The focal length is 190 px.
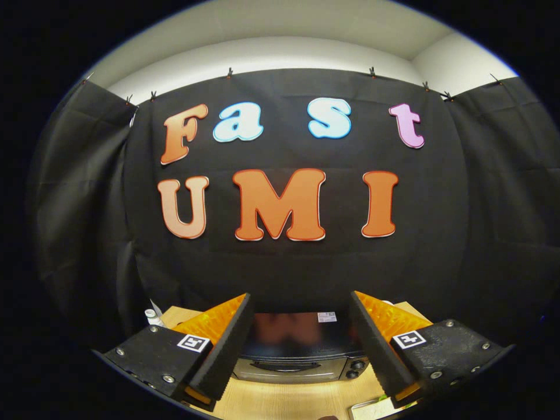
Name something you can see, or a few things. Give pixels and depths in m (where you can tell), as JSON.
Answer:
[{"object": "toaster oven", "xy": [297, 359], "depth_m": 0.259}, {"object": "wooden table", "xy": [293, 399]}]

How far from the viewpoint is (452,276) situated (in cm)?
64.9

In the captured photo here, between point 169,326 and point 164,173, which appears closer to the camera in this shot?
point 169,326

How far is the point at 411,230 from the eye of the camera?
2.232 feet

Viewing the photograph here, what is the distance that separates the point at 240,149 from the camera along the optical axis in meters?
0.747

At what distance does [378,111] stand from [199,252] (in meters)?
1.099

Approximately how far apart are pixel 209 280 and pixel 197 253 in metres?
0.154

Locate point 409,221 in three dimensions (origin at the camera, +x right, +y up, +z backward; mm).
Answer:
(548, -54, -681)

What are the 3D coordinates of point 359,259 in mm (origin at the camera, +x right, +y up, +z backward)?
(318, -229, -704)

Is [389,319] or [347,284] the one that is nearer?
[389,319]

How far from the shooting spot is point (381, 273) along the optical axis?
696mm

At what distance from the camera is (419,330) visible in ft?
0.184

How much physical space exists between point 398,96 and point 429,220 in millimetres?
742

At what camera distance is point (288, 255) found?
73.3 centimetres

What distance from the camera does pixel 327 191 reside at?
70.7cm

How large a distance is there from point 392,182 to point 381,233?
0.247 meters

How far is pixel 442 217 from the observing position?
2.166ft

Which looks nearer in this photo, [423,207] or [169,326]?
[169,326]
